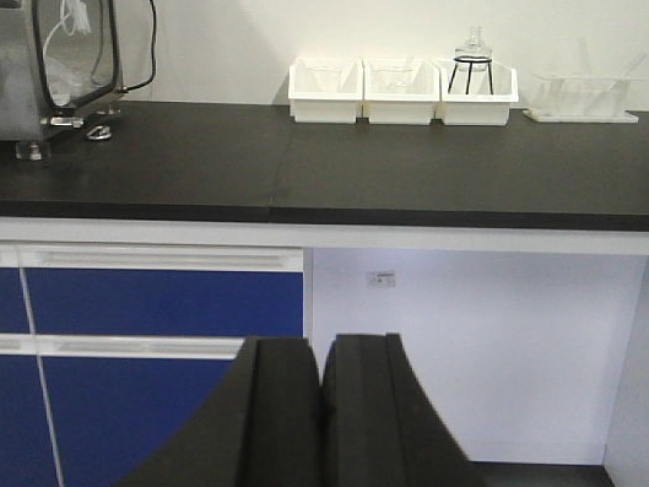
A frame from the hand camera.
what depth is the spot at pixel [14, 480] at
Tell me briefly.
The camera is 100.8 centimeters from the spot at pixel [14, 480].
Give me the range from the camera to the spot at pixel [91, 388]. Tell me briefly.
93.0 centimeters, roughly.
distance from camera to the spot at pixel [69, 277]? Tell me briefly.
Roughly 86.0 centimeters.
